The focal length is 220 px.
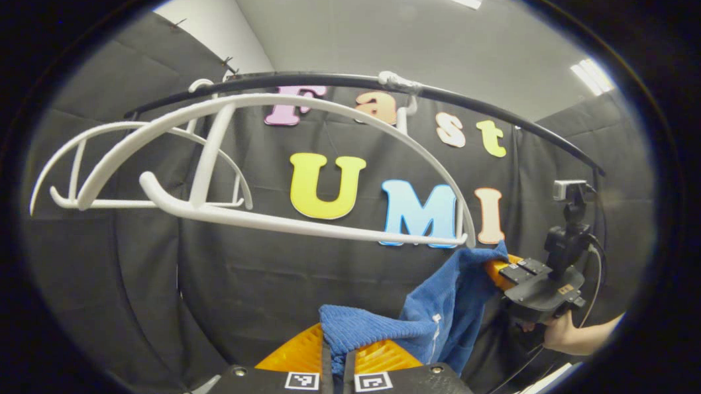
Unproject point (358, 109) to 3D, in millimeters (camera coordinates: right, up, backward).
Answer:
(46, 498, -976)

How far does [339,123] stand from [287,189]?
43.4 centimetres

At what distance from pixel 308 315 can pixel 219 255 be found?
1.504ft

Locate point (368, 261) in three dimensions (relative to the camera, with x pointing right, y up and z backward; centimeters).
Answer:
(7.3, -29.0, -80.7)

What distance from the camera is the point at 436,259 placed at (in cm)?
82.1

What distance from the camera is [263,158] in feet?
2.92

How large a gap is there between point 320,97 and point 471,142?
83.5 cm

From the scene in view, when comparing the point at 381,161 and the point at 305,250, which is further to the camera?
the point at 381,161

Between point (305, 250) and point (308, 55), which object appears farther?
point (308, 55)

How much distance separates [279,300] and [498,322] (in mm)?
1181

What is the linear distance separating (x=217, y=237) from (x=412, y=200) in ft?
2.77

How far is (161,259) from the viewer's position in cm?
55.7

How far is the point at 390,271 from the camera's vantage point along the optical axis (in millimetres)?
800

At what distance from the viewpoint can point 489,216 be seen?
866 mm

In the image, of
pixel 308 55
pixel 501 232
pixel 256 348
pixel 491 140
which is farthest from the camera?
pixel 308 55

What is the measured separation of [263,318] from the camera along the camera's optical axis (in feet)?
2.23

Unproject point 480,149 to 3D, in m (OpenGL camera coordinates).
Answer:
(0.703, 0.305, -0.967)

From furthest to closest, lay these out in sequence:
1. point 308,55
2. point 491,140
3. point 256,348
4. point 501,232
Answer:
1. point 308,55
2. point 491,140
3. point 501,232
4. point 256,348

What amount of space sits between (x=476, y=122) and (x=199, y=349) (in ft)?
6.71

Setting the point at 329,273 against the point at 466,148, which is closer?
the point at 329,273

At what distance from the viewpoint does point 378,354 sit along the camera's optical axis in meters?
0.08

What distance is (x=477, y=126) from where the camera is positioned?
99.6 centimetres

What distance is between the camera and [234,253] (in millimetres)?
727
